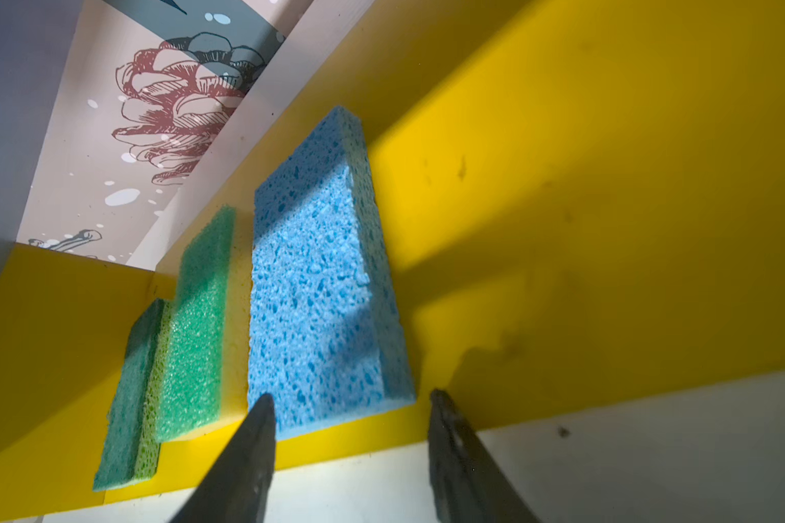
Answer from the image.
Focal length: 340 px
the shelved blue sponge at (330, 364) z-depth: 11 cm
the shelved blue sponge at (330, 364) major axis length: 11 cm
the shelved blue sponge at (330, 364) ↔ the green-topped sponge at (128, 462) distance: 20 cm
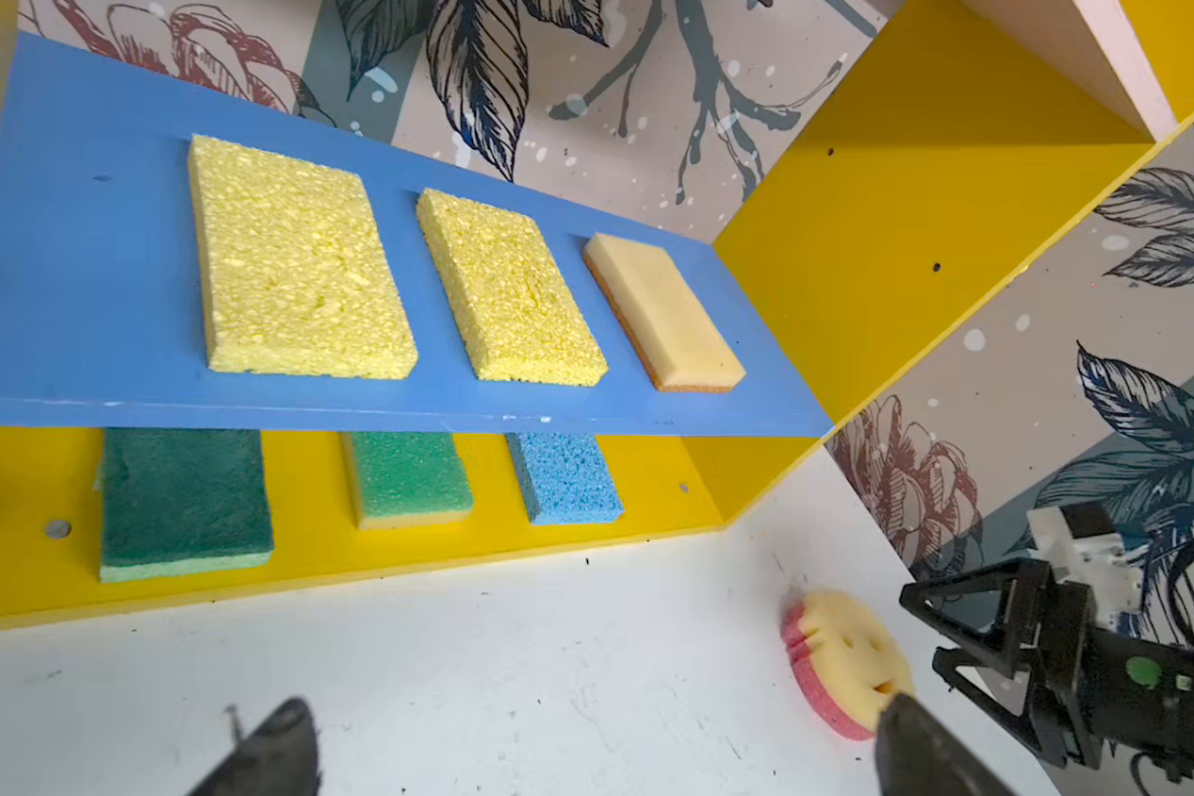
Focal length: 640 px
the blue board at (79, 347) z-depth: 21 cm
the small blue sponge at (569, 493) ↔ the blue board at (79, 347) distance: 31 cm
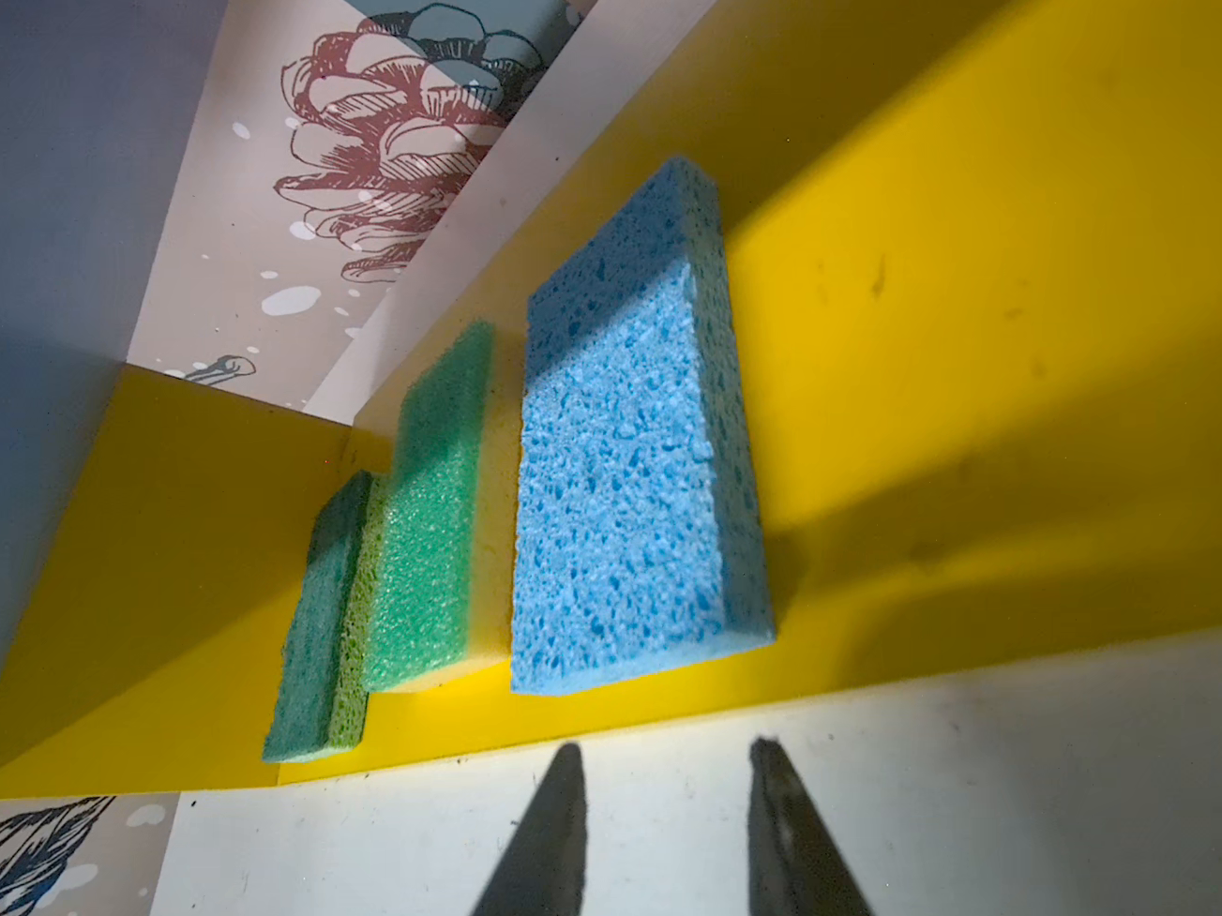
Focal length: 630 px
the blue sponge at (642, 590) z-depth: 13 cm
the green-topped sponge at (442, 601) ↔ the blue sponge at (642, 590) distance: 9 cm
